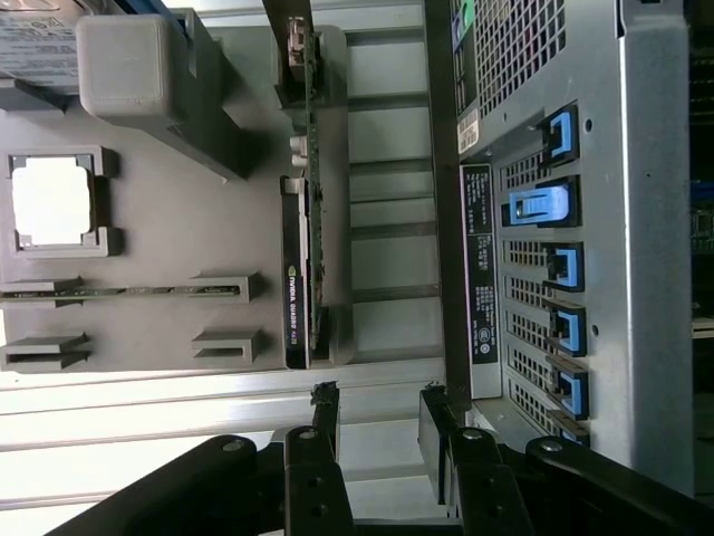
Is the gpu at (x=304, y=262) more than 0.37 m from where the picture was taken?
no
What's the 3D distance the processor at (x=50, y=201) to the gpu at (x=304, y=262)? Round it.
0.17 m
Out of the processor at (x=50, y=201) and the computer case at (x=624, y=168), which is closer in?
the computer case
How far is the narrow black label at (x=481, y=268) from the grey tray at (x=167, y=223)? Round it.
0.19 m
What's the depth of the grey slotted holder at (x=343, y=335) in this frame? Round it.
0.28 m
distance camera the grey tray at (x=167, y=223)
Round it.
0.27 m
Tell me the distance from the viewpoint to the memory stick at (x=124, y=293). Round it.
0.26 m
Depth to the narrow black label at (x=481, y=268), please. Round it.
0.26 m
